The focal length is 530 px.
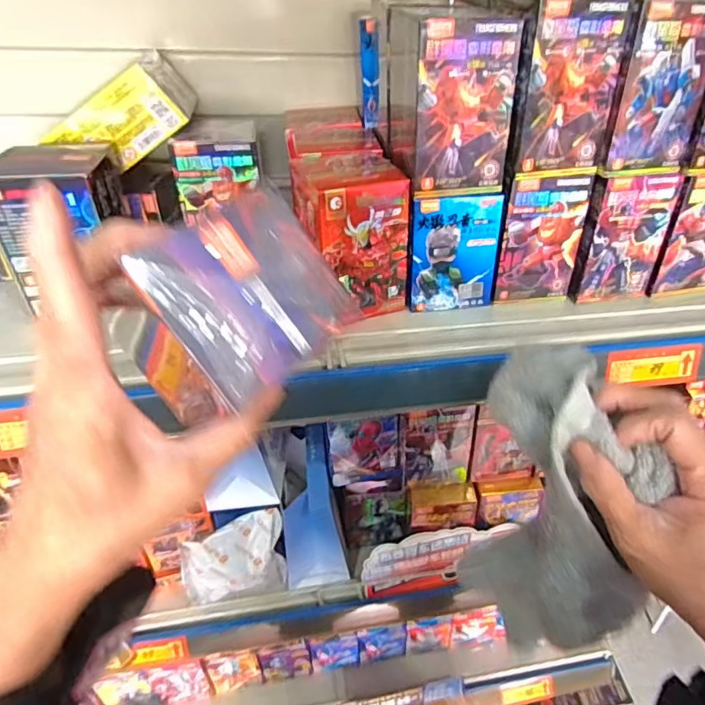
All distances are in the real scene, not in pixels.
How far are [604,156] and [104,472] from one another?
389 mm

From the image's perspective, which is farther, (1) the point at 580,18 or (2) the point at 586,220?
(2) the point at 586,220

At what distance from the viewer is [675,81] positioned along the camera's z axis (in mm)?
348

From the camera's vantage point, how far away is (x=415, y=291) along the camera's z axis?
0.45m

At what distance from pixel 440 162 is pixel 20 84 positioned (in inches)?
21.11

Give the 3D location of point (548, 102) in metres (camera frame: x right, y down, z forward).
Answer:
(0.142, -0.181, 0.354)

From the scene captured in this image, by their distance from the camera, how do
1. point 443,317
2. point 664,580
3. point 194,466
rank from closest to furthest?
point 194,466
point 664,580
point 443,317

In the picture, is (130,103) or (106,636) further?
(130,103)

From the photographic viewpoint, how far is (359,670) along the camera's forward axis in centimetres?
91.1

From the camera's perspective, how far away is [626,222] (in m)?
0.42

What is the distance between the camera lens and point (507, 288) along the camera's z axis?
0.46 m

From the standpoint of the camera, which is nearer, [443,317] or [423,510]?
[443,317]

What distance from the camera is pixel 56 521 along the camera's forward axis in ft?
0.67

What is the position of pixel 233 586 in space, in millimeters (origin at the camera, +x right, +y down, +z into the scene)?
(-119, 244, 602)

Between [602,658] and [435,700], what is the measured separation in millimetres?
295

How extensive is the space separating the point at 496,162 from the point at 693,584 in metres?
0.30

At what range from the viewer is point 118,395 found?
0.649ft

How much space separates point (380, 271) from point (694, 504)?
0.28m

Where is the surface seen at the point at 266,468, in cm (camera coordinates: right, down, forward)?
(-7.6, 10.6, 52.7)

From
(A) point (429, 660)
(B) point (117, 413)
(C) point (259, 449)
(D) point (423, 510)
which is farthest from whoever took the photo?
(A) point (429, 660)

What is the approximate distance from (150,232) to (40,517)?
0.11 metres

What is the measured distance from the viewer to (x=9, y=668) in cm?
21.5

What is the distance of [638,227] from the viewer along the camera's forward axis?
0.43 meters
